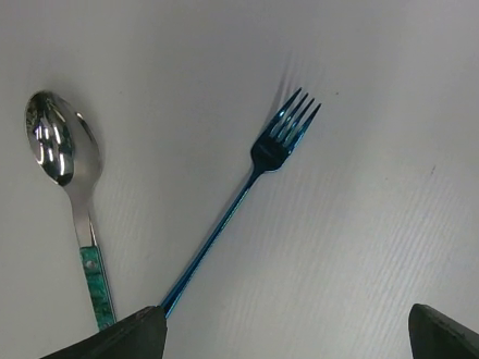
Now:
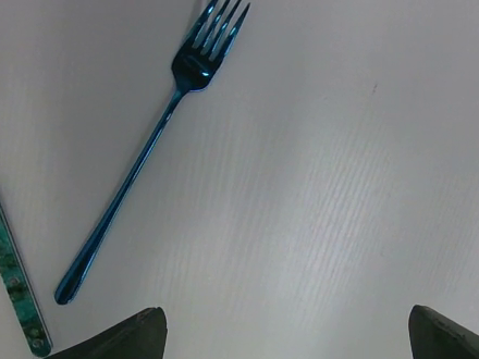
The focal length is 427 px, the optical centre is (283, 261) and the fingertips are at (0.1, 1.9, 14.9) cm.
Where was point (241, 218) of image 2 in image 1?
[303, 280]
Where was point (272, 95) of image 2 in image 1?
[337, 175]
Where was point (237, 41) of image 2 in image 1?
[307, 134]
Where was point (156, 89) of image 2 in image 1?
[237, 169]
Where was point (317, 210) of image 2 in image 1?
[373, 278]
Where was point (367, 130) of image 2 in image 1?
[427, 200]
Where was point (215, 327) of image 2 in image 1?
out of view
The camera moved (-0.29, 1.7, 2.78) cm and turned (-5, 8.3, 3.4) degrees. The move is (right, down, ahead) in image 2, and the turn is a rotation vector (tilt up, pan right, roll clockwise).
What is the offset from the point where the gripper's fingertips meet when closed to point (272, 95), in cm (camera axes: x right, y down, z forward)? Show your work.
In image 1: (337, 175)
Lens distortion: small
With the camera's turn undone = (337, 175) rotated by (5, -8.3, -3.4) degrees = (269, 135)
Shift in y = 135 - 95 = 40 px
Pixels from centre = 135 - 261 = -126 px
Depth = (focal length × move down - pixels from centre × move ahead) / shift = (427 × 1.7 - (-126) × 2.78) / 40 = (725.9 - (-350.28)) / 40 = 1076.18 / 40 = 26.9 cm
Right of the camera = (x - centre x) × depth / focal length = (272 - 283) × 26.9 / 427 = -0.7 cm
Down from the camera = (y - centre y) × depth / focal length = (95 - 261) × 26.9 / 427 = -10.5 cm
Offset = (right, down, depth) - fingertips = (-0.7, -10.5, 26.9) - (0.1, 1.9, 14.9) = (-0.8, -12.4, 12.0) cm
Between the fingers? no
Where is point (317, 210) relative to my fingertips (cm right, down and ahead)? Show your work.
In image 1: (373, 278)
Lens distortion: small
With the camera's turn undone = (373, 278) rotated by (5, -8.3, -3.4) degrees = (310, 237)
Shift in y = 237 - 210 = 27 px
Pixels from centre = 237 - 261 = -24 px
Depth = (focal length × move down - pixels from centre × move ahead) / shift = (427 × 1.7 - (-24) × 2.78) / 27 = (725.9 - (-66.72)) / 27 = 792.62 / 27 = 29.4 cm
Right of the camera = (x - centre x) × depth / focal length = (317 - 283) × 29.4 / 427 = 2.3 cm
Down from the camera = (y - centre y) × depth / focal length = (210 - 261) × 29.4 / 427 = -3.5 cm
Offset = (right, down, depth) - fingertips = (2.3, -3.5, 29.4) - (0.1, 1.9, 14.9) = (2.2, -5.4, 14.5) cm
Between the fingers? no
